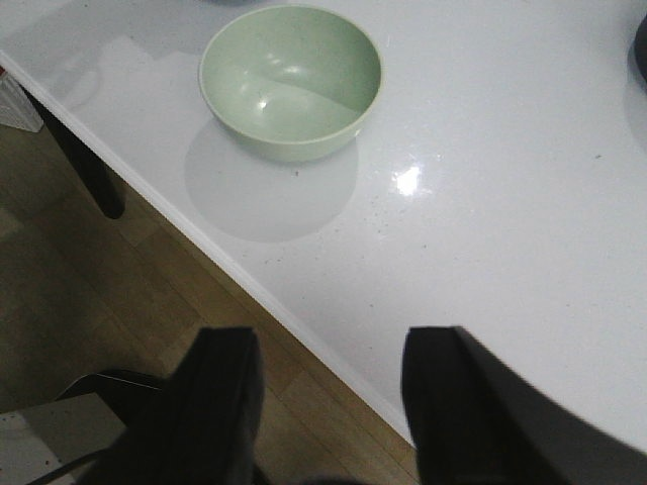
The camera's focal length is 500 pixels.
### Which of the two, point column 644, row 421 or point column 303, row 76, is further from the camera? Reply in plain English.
It's point column 303, row 76.

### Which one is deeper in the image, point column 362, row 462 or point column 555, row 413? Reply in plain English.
The more distant is point column 362, row 462.

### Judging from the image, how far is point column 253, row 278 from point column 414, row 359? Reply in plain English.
~25.7 cm

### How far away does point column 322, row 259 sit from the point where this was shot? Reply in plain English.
35.6 cm from the camera.

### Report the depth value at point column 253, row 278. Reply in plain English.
Looks like 34.9 cm.

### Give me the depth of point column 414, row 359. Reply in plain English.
10.1 cm or so.

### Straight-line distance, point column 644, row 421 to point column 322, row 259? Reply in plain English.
Estimated: 22.8 cm.

